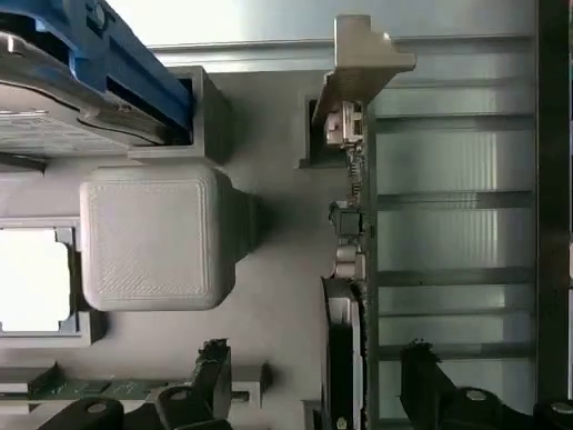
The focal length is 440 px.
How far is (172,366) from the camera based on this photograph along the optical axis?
0.23 m

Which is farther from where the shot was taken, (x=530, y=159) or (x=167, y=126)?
(x=530, y=159)

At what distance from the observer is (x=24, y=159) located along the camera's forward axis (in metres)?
0.21

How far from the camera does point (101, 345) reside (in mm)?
228

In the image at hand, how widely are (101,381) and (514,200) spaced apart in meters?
0.23

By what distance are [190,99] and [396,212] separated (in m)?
0.12

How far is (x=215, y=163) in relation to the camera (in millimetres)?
210

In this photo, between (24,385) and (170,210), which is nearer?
(170,210)

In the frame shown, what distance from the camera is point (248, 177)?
0.22m

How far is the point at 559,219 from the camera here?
8.15 inches

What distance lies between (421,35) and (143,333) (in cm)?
20.9

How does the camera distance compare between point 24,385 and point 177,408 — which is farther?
point 24,385

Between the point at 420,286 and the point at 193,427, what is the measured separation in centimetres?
16.5

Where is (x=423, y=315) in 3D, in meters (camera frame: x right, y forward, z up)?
(0.072, 0.226, -0.052)

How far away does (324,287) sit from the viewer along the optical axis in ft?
0.53

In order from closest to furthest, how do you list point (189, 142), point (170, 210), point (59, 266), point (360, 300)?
1. point (170, 210)
2. point (360, 300)
3. point (189, 142)
4. point (59, 266)

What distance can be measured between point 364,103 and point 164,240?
0.281 ft

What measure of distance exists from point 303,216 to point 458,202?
0.261ft

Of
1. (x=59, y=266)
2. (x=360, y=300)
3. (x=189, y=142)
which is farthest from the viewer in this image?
(x=59, y=266)

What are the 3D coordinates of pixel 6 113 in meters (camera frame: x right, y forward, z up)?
(-0.079, 0.124, 0.028)

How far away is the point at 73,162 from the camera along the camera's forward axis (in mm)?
226

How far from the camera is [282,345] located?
22.5cm

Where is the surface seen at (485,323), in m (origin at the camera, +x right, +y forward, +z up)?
(0.104, 0.224, -0.057)
